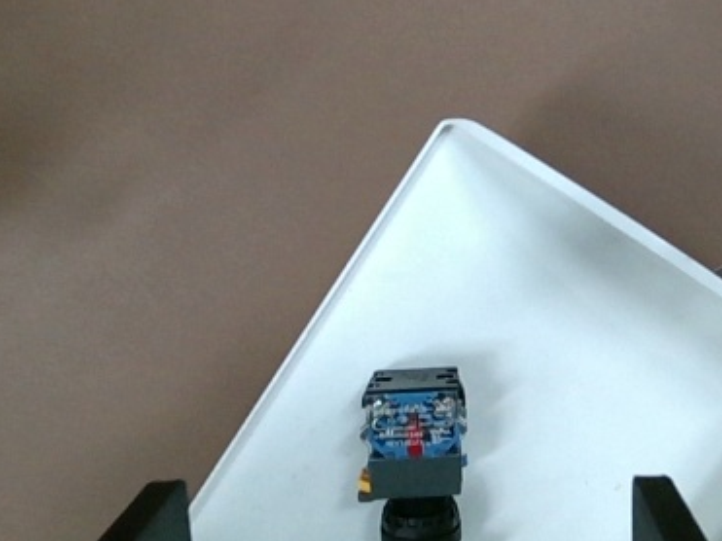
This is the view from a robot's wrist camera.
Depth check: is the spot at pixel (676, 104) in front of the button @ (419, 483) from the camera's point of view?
Nope
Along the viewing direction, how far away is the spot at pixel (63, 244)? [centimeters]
Around 38.4 cm.
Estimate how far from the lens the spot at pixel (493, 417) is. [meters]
The spot at pixel (493, 417) sits about 0.291 m away.
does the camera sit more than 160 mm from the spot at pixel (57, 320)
Yep
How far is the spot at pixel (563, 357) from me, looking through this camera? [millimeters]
I'd say 285 mm.
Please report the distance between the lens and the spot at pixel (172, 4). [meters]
The depth is 0.357 m.
